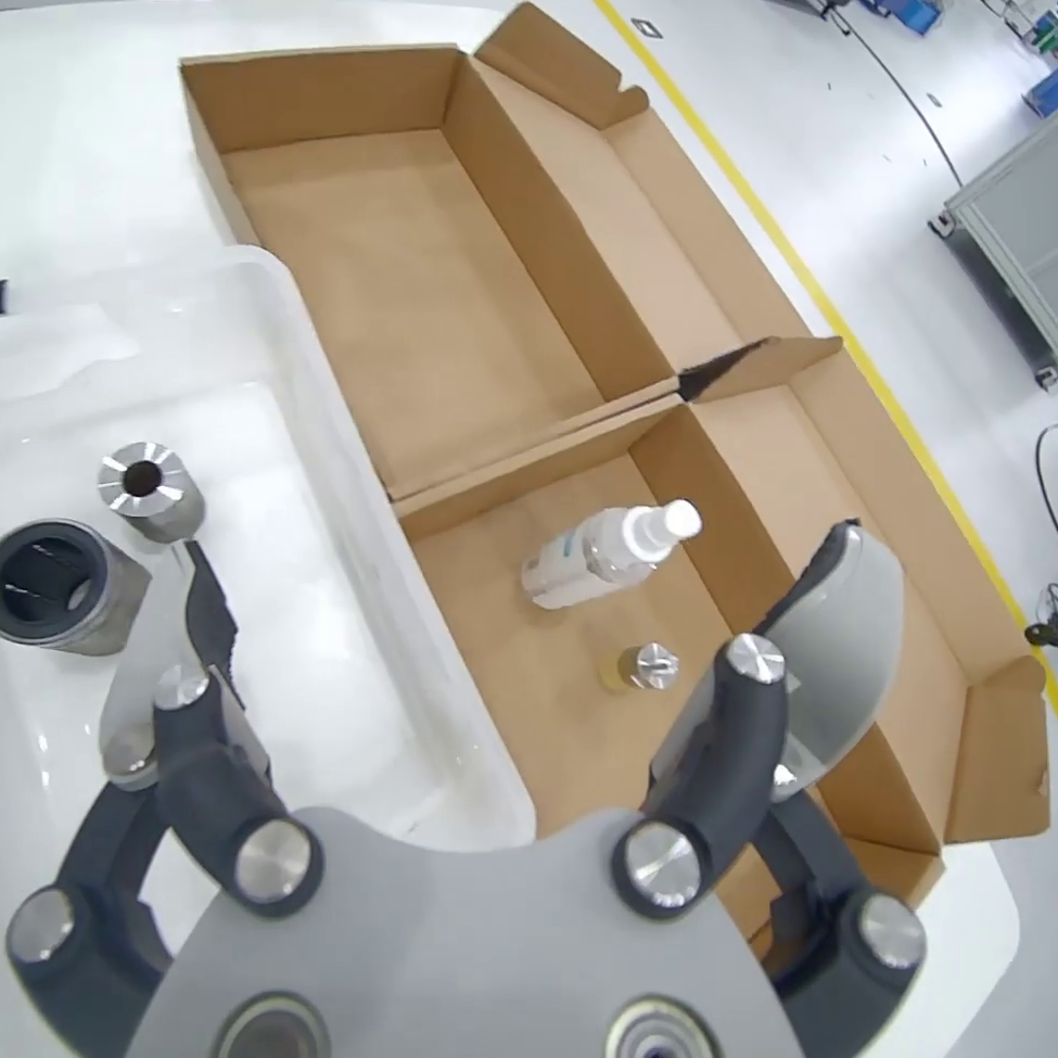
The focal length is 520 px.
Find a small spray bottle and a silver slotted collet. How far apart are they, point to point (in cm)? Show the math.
Small spray bottle: at (602, 558), depth ≈ 24.5 cm
Silver slotted collet: at (147, 485), depth ≈ 25.4 cm
Offset across the image ≈ 22.4 cm
Depth offset = 25.4 − 24.5 = 0.9 cm
Total distance = √(offset across the image² + depth offset²) = √(22.4² + 0.9²) = 22.4 cm
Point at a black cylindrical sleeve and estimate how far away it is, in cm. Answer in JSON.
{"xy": [59, 594], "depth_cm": 23.4}
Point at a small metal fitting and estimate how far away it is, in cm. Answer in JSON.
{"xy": [646, 664], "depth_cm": 28.6}
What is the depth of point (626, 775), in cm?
31.1
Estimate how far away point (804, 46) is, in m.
2.34
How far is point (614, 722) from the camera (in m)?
0.32
